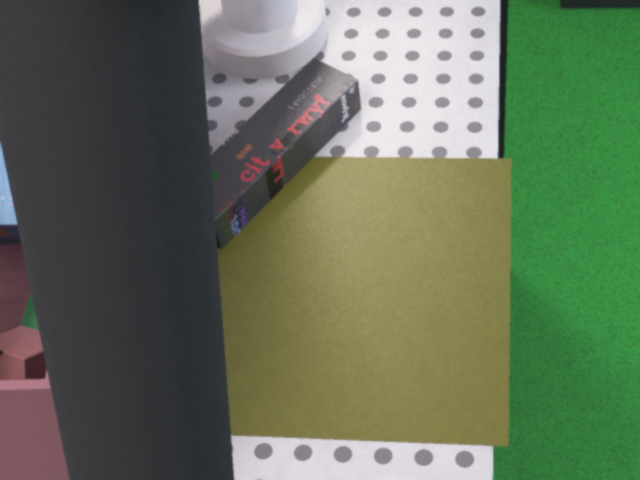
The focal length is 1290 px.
From where the picture was taken, the spot at (0,170) is about 92.1 centimeters away.
In this image, the depth of the box at (279,143) is roughly 102.5 centimeters.
Of the pair the spot at (164,433) and the spot at (15,271), the one farther out is the spot at (15,271).
Looking through the camera, the spot at (92,129) is about 36.4 centimeters away.
Relative to the camera, the spot at (19,471) sits at a depth of 76.2 centimeters.
The depth of the spot at (360,93) is 110.3 centimeters.
The estimated depth of the spot at (237,146) from the camera is 102.8 centimeters.
